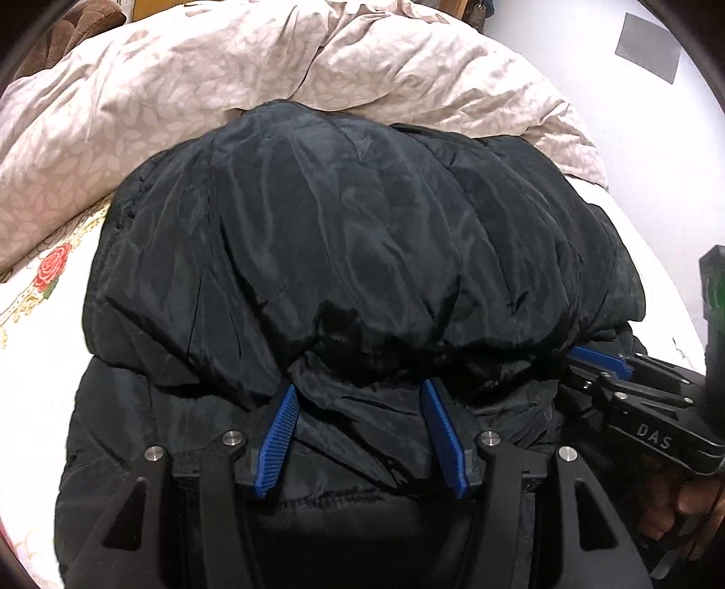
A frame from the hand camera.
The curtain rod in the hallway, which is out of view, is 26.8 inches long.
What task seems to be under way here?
Handling or folding a garment
What's the depth of the large black padded jacket at (340, 236) in this frame? In inches, please. Leave out the unit.
4.1
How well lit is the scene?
Brightly and fairly evenly lit
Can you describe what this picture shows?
A black gripper with blue pads reaches toward a shiny black padded garment on a bed with floral bedding, while a hand holds a second gripper labelled DAS on the right.
Work out how far the spot at pixel (460, 391) is from the camera's viewpoint. In inches, please. Leave out the unit.
4.5
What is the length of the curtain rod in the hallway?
26.8 inches
